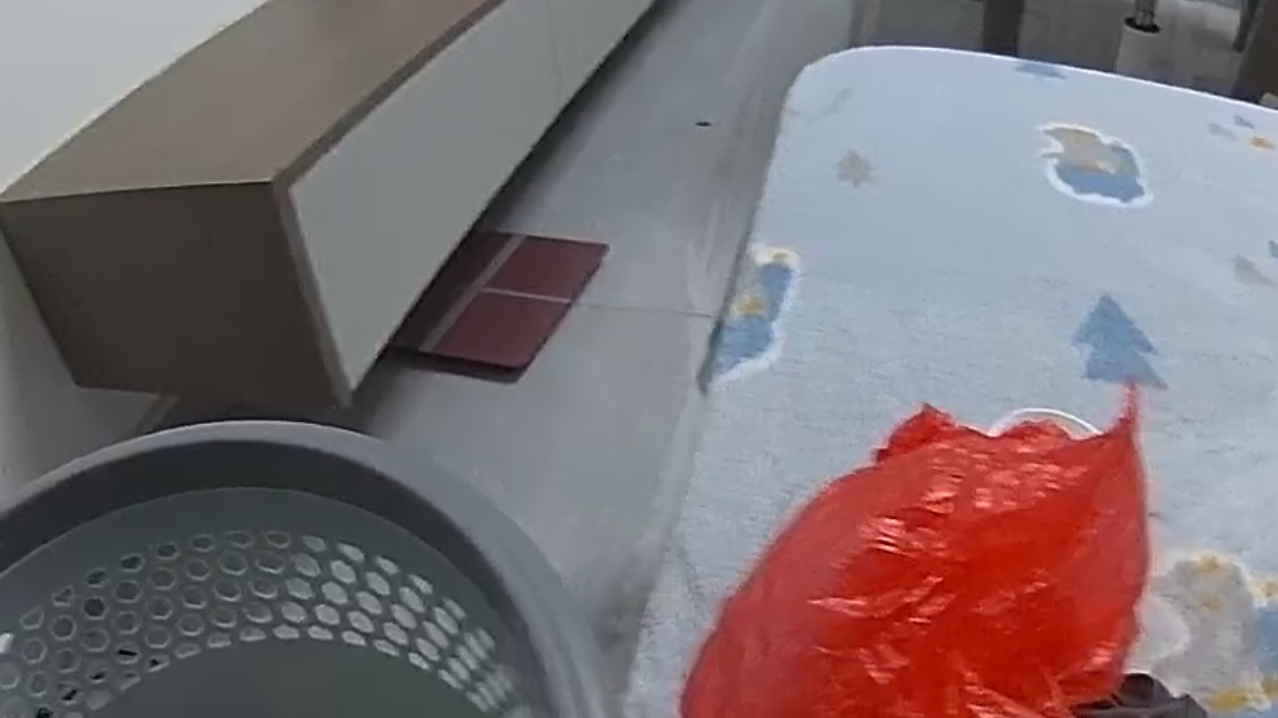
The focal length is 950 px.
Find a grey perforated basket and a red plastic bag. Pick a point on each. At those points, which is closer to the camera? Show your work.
Grey perforated basket: pixel (99, 677), depth: about 28.7 cm
Red plastic bag: pixel (886, 691), depth: about 12.5 cm
Comparison: 12.5 < 28.7
Closer: red plastic bag
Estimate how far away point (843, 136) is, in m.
0.433
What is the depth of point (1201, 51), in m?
1.940
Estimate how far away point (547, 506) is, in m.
0.874
